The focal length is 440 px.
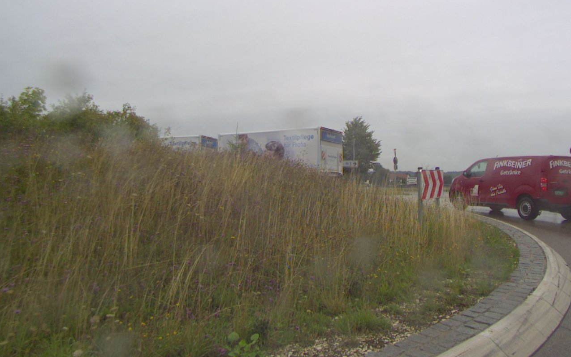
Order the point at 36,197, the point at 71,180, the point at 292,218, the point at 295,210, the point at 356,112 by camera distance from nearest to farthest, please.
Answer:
the point at 36,197 → the point at 71,180 → the point at 292,218 → the point at 295,210 → the point at 356,112

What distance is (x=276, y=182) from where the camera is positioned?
28.5 ft

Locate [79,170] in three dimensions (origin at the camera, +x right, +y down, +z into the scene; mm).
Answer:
(-2824, -104, 6029)

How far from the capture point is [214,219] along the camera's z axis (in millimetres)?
5672

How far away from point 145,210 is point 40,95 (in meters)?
8.12

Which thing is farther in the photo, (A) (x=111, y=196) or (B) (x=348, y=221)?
(B) (x=348, y=221)

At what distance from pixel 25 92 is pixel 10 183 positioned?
701cm

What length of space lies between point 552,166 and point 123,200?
39.9ft

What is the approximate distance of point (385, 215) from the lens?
7.89 m

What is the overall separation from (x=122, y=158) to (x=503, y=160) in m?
12.3

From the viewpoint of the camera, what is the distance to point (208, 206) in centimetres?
647

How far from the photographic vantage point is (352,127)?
3953cm

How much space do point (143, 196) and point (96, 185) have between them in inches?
32.9

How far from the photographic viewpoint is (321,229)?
6.28 metres

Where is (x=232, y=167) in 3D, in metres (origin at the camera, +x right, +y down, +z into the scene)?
(-0.97, -0.20, 8.05)

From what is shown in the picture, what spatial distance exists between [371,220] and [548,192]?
8106 mm

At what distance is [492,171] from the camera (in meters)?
14.9

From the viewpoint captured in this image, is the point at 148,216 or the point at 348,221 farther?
the point at 348,221

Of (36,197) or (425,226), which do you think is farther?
(425,226)

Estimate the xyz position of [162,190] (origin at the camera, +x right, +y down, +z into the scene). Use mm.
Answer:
(-1722, 165, 6148)

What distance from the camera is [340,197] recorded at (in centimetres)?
841

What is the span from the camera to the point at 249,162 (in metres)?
9.43

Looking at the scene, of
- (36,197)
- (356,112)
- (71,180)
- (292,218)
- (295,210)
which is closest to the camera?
(36,197)
